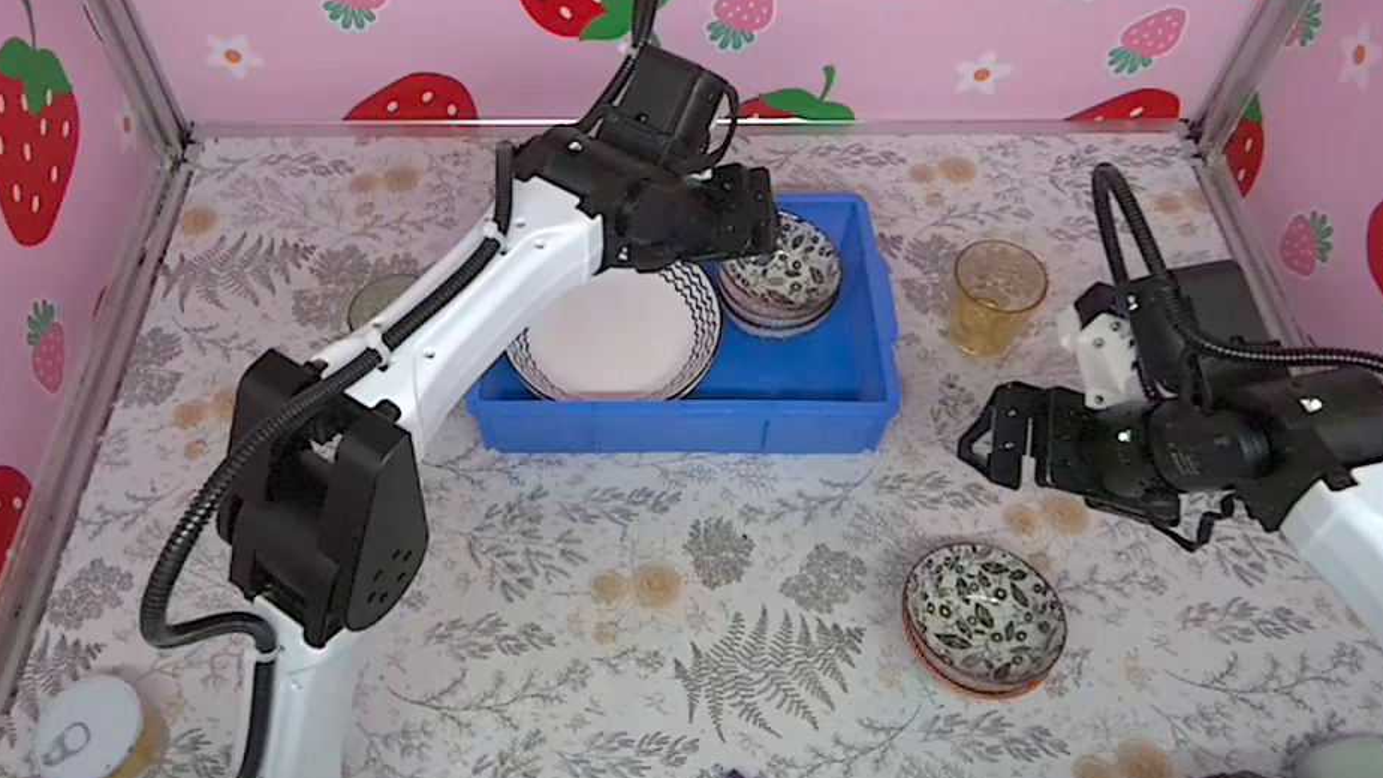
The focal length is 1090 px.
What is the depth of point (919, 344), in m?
1.058
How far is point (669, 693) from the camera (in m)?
0.855
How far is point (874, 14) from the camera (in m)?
1.170
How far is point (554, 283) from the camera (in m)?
0.622
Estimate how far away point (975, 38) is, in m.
1.198
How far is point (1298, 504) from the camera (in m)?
0.523
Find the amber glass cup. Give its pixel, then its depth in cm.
(984, 304), 99.1 cm
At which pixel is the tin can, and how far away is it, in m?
(98, 738), 0.781 m
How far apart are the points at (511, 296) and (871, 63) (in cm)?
74.1
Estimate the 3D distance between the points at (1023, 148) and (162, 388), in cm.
93.8
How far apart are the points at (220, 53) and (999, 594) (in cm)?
94.6
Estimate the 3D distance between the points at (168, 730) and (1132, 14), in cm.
113.6
